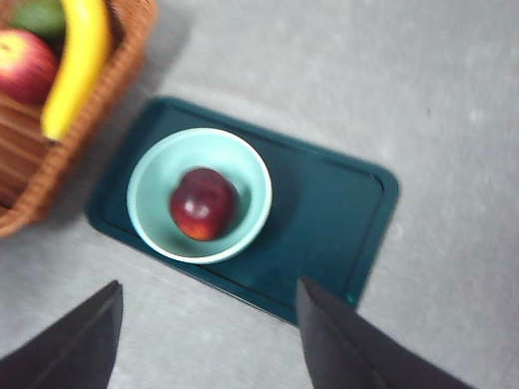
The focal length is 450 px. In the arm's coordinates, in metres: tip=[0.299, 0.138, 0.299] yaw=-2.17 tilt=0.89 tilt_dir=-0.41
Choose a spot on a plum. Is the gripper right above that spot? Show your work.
Plum: pixel (203, 202)
Where the gripper would land: (282, 383)
Error right in the picture ≈ -0.050 m
Error up in the picture ≈ 0.132 m
Picture right, in the arm's axes = (cos(yaw), sin(yaw)) = (cos(-2.17), sin(-2.17)) = (-0.564, -0.826)
Picture up, in the arm's axes = (-sin(yaw), cos(yaw)) = (0.826, -0.564)
Move = error right * picture right + error up * picture up = -0.050 * (-0.564, -0.826) + 0.132 * (0.826, -0.564) = (0.137, -0.033) m
New position = tip + move = (0.299, 0.138) + (0.137, -0.033) = (0.436, 0.105) m
Length of the move = sqrt(0.137^2 + (-0.033)^2) = 0.141 m
Lined up (within 0.02 m)? 0.141 >= 0.02, so no
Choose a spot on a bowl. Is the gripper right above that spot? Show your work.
Bowl: pixel (148, 209)
Where the gripper would land: (282, 383)
Error right in the picture ≈ -0.103 m
Error up in the picture ≈ 0.137 m
Picture right, in the arm's axes = (cos(yaw), sin(yaw)) = (cos(-2.17), sin(-2.17)) = (-0.564, -0.826)
Picture up, in the arm's axes = (-sin(yaw), cos(yaw)) = (0.826, -0.564)
Move = error right * picture right + error up * picture up = -0.103 * (-0.564, -0.826) + 0.137 * (0.826, -0.564) = (0.171, 0.008) m
New position = tip + move = (0.299, 0.138) + (0.171, 0.008) = (0.470, 0.146) m
Length of the move = sqrt(0.171^2 + 0.008^2) = 0.171 m
Lined up (within 0.02 m)? 0.171 >= 0.02, so no
